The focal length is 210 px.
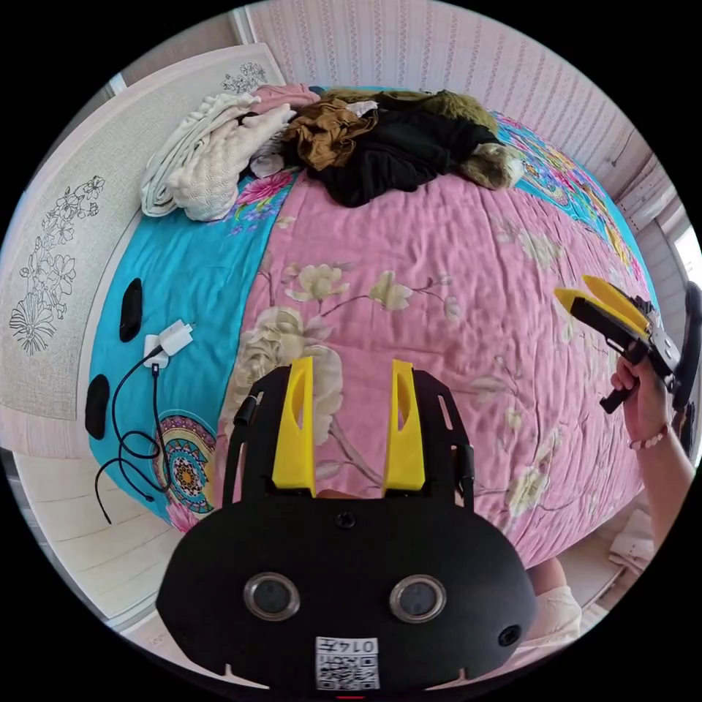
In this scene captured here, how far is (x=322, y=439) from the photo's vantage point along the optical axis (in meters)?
0.200

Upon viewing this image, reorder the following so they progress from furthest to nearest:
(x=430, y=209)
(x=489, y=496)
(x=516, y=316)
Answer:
(x=430, y=209)
(x=516, y=316)
(x=489, y=496)

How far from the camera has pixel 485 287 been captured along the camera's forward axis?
9.38 inches

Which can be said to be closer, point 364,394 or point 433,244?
point 364,394

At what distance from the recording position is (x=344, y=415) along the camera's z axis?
0.209 meters

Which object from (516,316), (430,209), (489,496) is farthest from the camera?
(430,209)

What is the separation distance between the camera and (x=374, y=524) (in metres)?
0.044

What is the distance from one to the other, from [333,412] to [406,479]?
0.155 m

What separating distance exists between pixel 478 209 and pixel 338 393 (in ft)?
1.268

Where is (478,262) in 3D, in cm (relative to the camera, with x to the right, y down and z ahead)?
(17.9, -13.6, 24.6)

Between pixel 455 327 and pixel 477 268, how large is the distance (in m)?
0.106

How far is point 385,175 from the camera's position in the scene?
0.240m

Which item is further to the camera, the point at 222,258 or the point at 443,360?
the point at 222,258

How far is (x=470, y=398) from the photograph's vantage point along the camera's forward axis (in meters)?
0.212

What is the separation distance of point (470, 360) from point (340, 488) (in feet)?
0.674

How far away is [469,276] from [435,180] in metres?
0.222

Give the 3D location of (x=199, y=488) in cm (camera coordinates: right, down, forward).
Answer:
(-21.6, 18.4, 20.1)

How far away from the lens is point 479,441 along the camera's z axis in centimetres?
19.5

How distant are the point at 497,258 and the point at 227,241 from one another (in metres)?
0.434

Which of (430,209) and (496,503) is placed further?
(430,209)

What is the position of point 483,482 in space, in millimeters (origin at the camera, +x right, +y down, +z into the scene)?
(150, 146, 183)

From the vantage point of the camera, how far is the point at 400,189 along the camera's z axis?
0.275 m

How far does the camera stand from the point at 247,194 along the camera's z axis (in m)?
0.308
